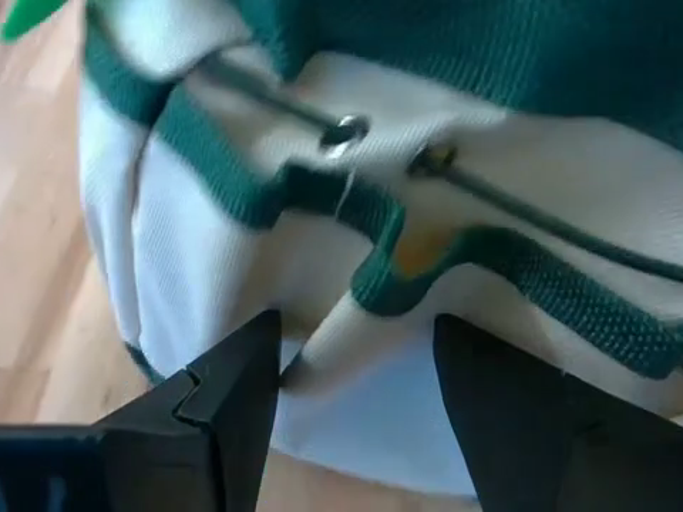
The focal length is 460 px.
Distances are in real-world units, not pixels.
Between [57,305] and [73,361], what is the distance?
0.026 metres

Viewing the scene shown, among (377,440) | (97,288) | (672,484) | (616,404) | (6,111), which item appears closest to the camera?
(672,484)

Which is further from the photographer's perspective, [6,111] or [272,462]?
[6,111]

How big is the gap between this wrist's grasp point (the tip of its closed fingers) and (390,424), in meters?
0.025

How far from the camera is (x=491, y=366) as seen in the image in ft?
0.261

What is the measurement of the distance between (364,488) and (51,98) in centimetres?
23.7

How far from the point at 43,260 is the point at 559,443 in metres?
0.201

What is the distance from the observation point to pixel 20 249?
0.188 meters

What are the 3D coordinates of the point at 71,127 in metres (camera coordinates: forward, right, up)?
(0.223, -0.135, 0.065)

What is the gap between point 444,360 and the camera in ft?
0.324

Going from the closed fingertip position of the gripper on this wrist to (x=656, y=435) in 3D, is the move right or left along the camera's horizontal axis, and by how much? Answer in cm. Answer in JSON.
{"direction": "right", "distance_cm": 3.4}

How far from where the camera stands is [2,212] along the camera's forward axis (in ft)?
0.640

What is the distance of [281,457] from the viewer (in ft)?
0.535

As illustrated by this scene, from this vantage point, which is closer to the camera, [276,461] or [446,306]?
[446,306]

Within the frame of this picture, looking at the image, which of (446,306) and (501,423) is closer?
(501,423)

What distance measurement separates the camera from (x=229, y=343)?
0.283 ft

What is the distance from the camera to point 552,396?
68mm

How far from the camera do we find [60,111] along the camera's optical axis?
22.6cm

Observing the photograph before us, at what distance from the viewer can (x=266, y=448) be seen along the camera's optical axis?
9.0cm

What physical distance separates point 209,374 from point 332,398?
0.153 ft

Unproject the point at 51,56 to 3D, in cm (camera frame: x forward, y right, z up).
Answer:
(24.3, -15.9, 11.0)

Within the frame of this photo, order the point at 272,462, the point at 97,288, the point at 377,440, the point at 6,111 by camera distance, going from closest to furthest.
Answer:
the point at 377,440, the point at 272,462, the point at 97,288, the point at 6,111

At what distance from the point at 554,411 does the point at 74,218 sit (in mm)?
205

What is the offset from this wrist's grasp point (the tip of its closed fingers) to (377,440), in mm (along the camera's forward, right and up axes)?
(10, 5, -28)

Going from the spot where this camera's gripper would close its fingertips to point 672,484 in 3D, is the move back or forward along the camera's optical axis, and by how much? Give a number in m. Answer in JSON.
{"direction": "back", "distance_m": 0.064}

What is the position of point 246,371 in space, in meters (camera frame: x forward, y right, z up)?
(0.075, -0.016, -0.019)

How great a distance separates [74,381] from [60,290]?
0.131ft
